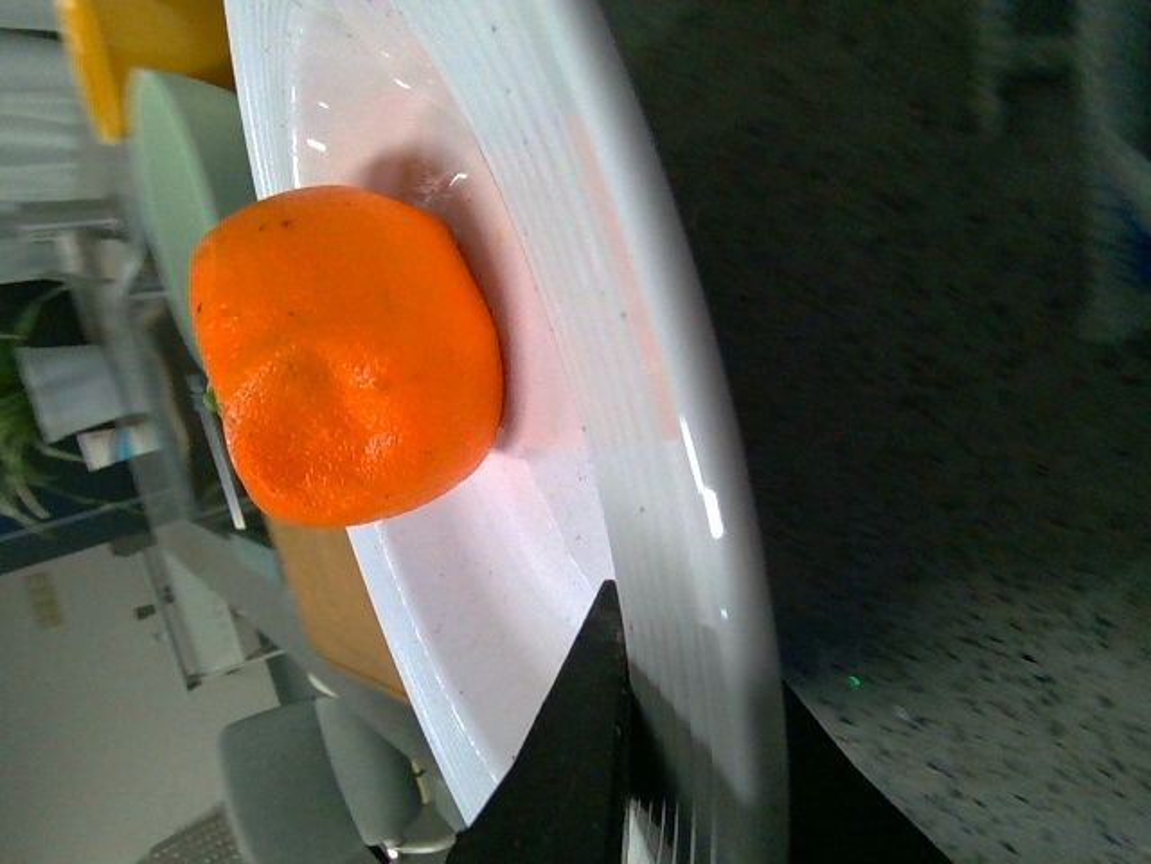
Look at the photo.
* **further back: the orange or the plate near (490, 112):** the orange
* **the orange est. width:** 53 mm
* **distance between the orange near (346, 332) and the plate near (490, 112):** 66 mm
